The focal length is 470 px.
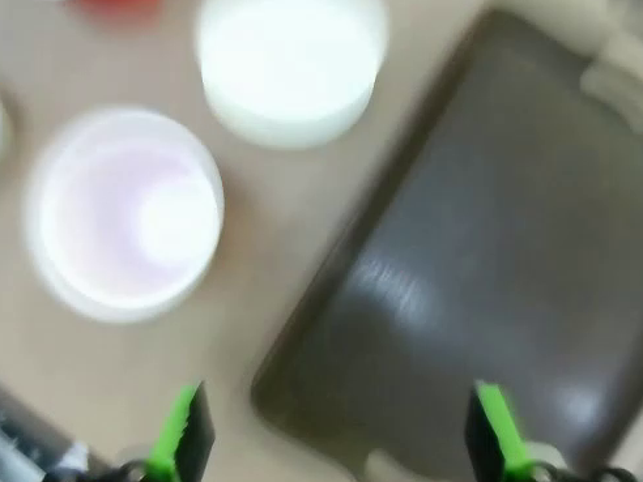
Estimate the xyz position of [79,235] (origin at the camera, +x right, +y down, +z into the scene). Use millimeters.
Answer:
(-133, -4, 238)

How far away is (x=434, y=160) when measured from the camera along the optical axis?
32.5cm

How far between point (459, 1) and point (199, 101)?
21.4 cm

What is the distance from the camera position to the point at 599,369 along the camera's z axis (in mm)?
329

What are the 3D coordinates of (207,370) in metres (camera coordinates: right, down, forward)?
(-0.081, 0.091, 0.321)

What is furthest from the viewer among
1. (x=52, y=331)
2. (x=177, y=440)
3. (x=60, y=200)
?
(x=52, y=331)

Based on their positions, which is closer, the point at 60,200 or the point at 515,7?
the point at 60,200

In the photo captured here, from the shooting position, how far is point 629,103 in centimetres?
32.9

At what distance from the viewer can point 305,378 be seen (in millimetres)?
325

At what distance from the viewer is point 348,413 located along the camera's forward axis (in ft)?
1.069

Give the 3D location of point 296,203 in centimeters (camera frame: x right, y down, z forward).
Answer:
(-1.7, -2.6, 32.3)

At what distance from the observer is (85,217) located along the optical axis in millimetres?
248

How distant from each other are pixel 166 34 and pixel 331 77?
0.148m

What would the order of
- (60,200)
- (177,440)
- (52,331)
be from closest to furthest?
(177,440) < (60,200) < (52,331)

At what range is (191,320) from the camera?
1.052 feet

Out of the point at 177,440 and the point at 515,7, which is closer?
the point at 177,440

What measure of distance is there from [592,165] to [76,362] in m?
0.427

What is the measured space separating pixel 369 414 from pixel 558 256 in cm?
18.4

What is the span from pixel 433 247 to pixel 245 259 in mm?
131

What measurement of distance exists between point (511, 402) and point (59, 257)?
321 millimetres

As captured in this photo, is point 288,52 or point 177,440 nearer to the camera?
point 177,440

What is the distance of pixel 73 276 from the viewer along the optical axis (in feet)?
0.719

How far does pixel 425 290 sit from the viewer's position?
12.80 inches
